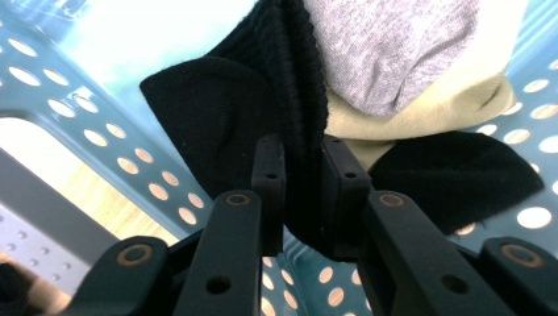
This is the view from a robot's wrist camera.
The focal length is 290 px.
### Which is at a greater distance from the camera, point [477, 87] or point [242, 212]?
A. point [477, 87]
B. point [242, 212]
A

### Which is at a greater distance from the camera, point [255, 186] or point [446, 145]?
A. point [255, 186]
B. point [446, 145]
B

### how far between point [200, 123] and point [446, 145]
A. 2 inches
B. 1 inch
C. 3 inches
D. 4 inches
D

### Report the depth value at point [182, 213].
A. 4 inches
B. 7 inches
A

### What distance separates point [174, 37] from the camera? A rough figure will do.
5 inches.

